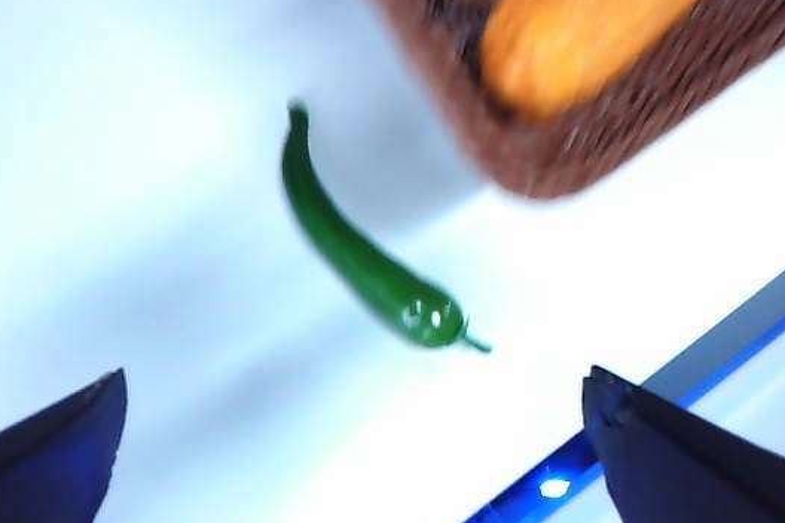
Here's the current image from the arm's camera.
Does the right side of the frame lie nearer to the corn than the left side does?
A: yes
B: no
-> A: yes
To separate the green chili pepper located at (360,248) from the corn by inserting the gripper between them, on which side of the corn does it enter in the image, left or right?
A: left
B: right
-> A: left
